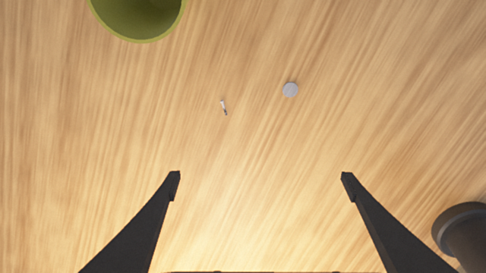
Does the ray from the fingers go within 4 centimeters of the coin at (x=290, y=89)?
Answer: no
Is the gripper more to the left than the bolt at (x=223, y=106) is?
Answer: no
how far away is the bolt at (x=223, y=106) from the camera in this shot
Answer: 39.4 centimeters
